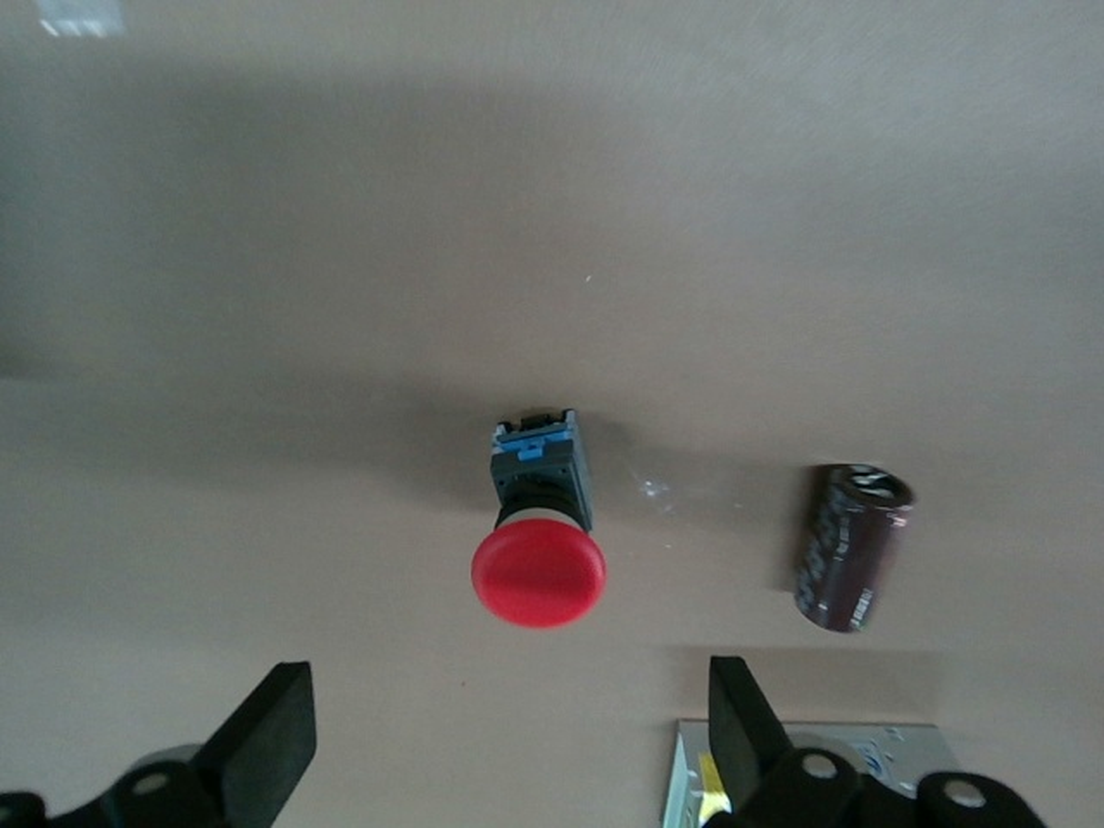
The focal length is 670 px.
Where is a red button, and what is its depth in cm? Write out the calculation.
Location: (539, 570)
Edge pixels: (471, 572), (604, 572)
Apparent size = 604 - 471 = 133 px
Actual size ≈ 3.8 cm
Distance = focal length * actual size / apparent size = 670 * 3.8 / 133 = 19.1 cm
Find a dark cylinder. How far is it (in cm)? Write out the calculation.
Location: (859, 509)
Edge pixels: (824, 626), (872, 466)
Apparent size = sqrt((872 - 824)^2 + (626 - 466)^2) = 167 px
Actual size ≈ 6.6 cm
Distance = focal length * actual size / apparent size = 670 * 6.6 / 167 = 26.5 cm
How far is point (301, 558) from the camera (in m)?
0.28
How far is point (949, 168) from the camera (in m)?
0.21
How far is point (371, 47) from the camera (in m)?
0.20
